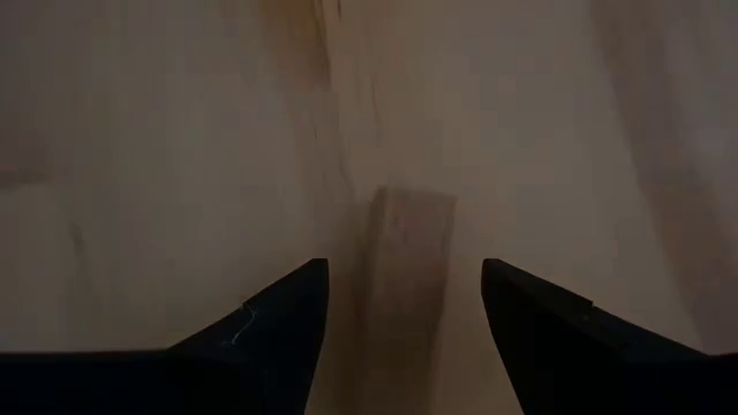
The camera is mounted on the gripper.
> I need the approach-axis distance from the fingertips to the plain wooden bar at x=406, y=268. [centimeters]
Roughly 1.6 cm.
